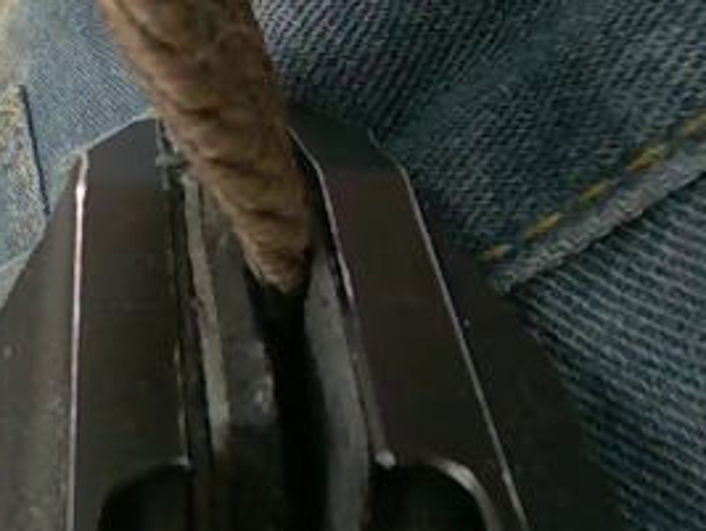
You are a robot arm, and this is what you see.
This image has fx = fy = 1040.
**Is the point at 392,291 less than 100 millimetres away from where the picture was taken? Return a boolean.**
True

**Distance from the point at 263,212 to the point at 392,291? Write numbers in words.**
Ten millimetres

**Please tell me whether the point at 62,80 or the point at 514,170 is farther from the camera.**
The point at 62,80

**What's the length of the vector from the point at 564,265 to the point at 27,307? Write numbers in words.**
Forty-three millimetres

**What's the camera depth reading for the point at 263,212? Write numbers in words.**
Sixty-eight millimetres

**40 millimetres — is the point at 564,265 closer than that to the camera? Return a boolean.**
False

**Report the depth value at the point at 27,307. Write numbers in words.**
Sixty-five millimetres

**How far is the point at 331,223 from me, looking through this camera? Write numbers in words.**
Seventy-one millimetres

